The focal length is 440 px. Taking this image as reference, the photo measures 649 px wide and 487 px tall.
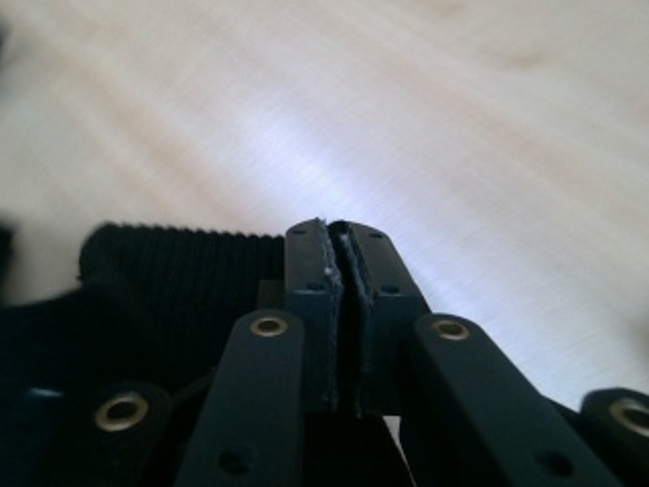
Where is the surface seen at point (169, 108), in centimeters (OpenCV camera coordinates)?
(-5.0, -4.3, 13.8)

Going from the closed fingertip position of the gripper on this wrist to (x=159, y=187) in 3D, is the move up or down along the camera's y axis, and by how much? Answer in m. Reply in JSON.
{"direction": "up", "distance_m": 0.023}

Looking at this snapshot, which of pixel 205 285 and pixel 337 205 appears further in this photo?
pixel 337 205

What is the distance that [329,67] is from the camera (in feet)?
0.48

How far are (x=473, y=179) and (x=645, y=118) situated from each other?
0.06 meters

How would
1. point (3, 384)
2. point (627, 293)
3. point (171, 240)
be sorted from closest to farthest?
point (3, 384) < point (171, 240) < point (627, 293)

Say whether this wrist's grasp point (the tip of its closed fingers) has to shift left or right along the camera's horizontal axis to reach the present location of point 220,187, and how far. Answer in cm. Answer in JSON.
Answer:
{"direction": "left", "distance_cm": 3.3}

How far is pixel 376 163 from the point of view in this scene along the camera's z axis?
0.14m

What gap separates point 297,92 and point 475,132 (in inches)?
2.30

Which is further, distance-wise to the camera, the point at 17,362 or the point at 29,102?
the point at 29,102

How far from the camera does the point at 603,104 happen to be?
14.9 cm

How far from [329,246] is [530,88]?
0.10 metres

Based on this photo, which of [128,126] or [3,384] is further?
[128,126]

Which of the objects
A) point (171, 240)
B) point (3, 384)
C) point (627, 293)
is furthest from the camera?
point (627, 293)

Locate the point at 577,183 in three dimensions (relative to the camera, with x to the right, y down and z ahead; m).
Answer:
(0.076, -0.018, 0.138)

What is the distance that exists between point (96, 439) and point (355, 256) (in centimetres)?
5.7

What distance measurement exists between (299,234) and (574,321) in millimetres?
81

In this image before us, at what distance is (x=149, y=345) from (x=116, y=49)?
0.11 meters

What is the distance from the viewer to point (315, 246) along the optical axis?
92mm

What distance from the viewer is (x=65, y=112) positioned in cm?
13.6

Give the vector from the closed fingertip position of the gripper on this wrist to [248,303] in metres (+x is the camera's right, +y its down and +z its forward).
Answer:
(-0.019, 0.007, -0.017)

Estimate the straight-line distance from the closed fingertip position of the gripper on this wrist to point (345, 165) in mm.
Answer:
38

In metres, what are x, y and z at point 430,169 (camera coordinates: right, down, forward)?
(0.032, -0.023, 0.136)

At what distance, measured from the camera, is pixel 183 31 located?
0.15 metres

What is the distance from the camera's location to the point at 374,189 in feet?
0.44

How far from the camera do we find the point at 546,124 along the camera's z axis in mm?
145

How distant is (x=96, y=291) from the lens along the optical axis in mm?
94
